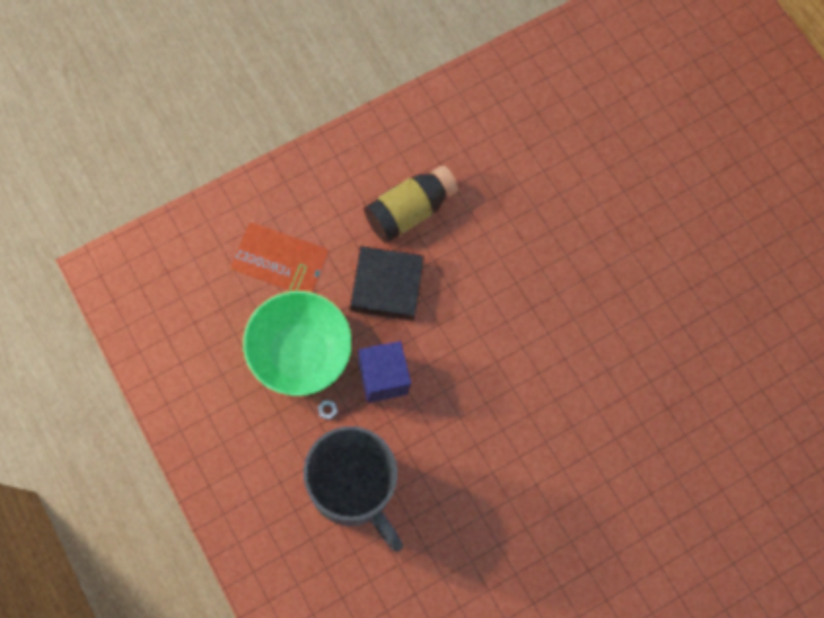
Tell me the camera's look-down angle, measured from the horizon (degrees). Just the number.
72

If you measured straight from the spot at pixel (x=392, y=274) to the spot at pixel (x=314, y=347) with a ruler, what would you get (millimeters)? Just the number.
103

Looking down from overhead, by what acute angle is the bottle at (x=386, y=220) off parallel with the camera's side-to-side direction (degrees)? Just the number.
35

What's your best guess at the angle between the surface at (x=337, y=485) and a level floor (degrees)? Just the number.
0

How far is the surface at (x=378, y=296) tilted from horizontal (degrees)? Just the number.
0

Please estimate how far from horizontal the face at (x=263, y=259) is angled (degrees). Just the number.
0

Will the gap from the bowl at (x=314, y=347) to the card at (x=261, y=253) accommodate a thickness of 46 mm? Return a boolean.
false

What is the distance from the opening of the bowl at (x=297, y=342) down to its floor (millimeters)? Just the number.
33

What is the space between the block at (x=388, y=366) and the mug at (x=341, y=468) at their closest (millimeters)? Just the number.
40

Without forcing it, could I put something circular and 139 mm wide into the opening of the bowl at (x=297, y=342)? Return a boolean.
false

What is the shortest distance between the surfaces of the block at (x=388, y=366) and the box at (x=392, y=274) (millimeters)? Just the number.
35

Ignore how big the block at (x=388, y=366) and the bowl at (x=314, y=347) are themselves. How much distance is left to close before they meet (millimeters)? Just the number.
9

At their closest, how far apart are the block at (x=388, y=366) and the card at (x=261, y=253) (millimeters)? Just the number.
83

